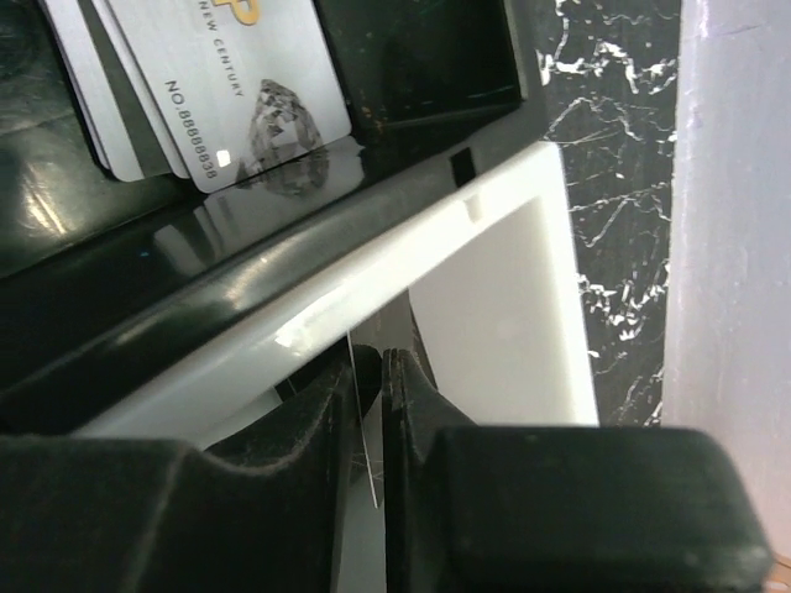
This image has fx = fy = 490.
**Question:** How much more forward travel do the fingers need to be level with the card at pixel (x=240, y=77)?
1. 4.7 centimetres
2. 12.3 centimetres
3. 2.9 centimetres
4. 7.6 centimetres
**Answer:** 1

